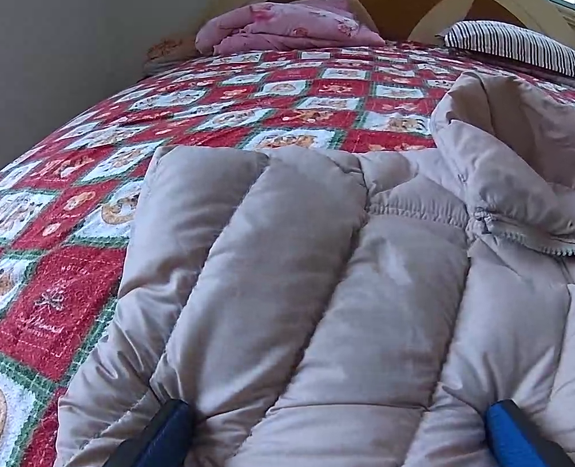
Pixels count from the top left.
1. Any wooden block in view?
No.
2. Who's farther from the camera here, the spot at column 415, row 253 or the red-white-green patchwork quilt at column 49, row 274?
The red-white-green patchwork quilt at column 49, row 274.
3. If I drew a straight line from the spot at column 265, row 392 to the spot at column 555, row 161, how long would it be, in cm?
23.5cm.
